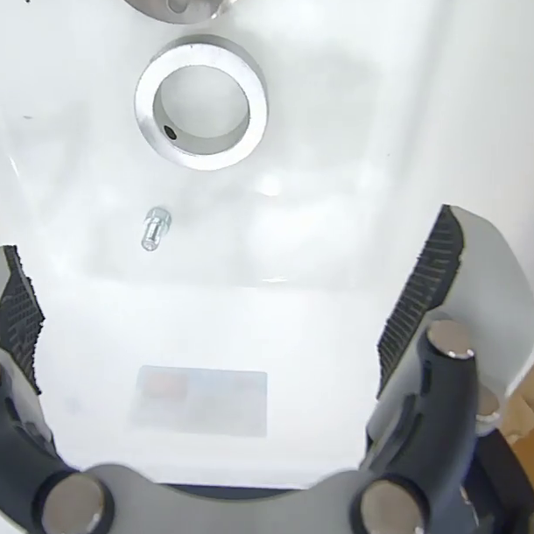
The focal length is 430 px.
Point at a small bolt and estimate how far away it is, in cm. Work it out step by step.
Position in the image: (153, 228)
Edges: (148, 251), (162, 207)
Apparent size = sqrt((162 - 148)^2 + (251 - 207)^2) = 46 px
Actual size ≈ 2.2 cm
Distance = focal length * actual size / apparent size = 430 * 2.2 / 46 = 20.6 cm
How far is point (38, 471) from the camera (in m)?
0.065
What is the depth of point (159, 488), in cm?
6.0
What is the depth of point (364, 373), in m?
0.286
